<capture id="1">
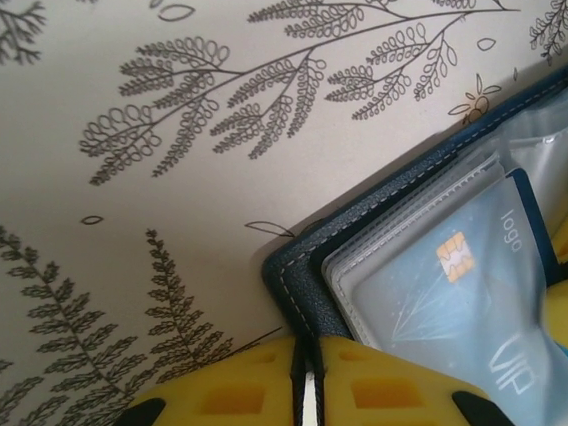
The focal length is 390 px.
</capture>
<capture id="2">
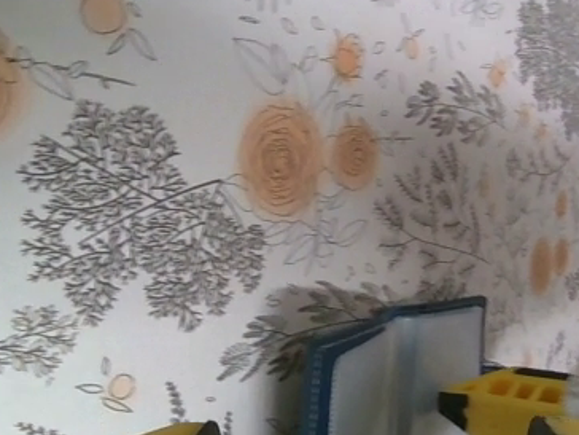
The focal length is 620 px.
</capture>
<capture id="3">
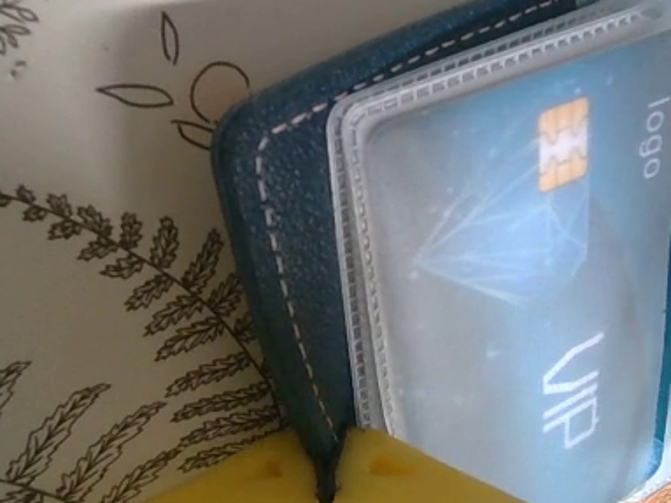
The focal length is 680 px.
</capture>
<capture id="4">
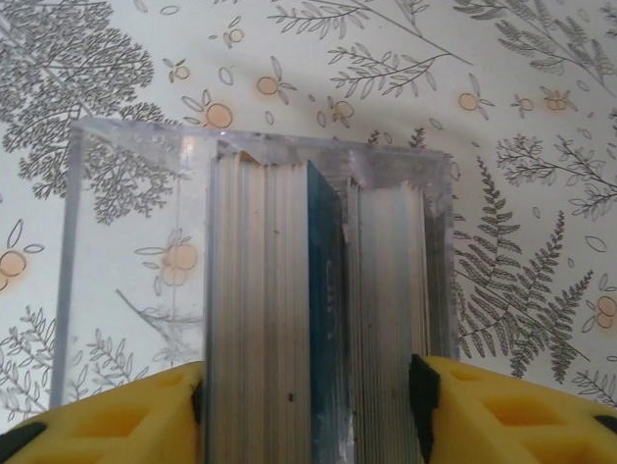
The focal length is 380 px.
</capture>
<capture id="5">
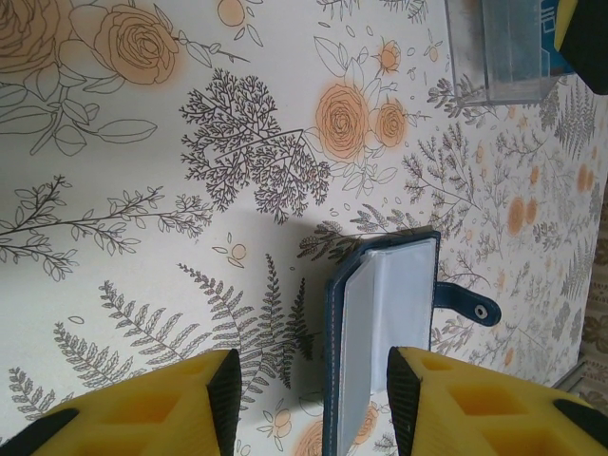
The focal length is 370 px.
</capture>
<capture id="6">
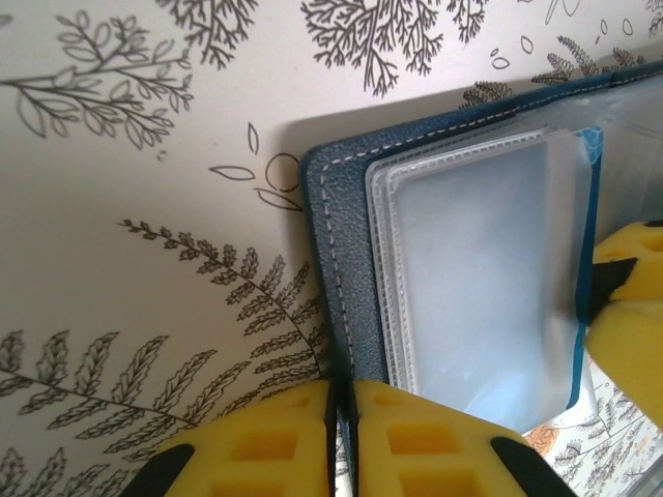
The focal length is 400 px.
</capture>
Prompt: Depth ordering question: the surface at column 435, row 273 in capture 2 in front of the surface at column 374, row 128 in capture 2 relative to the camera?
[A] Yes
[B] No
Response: [B]

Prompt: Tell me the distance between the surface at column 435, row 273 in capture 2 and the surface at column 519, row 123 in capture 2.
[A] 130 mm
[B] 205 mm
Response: [A]

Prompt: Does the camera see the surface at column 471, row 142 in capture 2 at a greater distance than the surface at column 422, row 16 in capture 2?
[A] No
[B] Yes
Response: [B]

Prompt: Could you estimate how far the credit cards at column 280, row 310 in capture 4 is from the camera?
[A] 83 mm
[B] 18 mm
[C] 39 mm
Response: [A]

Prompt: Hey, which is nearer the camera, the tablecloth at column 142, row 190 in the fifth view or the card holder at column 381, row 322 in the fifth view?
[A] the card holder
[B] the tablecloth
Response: [B]

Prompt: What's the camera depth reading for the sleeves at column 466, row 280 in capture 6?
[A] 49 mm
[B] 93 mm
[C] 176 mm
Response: [B]

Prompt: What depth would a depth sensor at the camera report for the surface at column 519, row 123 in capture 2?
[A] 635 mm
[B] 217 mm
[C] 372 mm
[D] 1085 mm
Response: [C]

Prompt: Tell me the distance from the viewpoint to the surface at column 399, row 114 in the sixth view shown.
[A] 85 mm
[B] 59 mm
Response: [A]

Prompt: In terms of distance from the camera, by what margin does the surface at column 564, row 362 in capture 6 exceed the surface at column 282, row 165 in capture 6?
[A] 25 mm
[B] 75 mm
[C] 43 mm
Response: [C]

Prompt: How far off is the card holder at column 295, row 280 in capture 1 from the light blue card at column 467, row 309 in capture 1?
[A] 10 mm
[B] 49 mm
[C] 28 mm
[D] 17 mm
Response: [B]

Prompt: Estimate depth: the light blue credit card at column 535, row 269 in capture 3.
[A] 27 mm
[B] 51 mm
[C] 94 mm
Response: [C]

